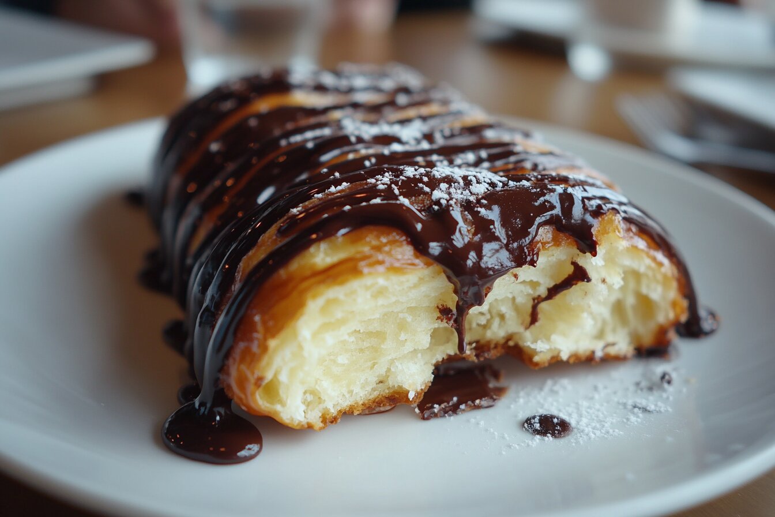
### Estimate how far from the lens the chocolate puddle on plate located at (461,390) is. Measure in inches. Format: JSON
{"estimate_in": 7.1}

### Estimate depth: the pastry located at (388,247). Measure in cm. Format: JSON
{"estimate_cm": 16.7}

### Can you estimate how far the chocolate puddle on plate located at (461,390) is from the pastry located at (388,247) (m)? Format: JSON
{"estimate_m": 0.030}

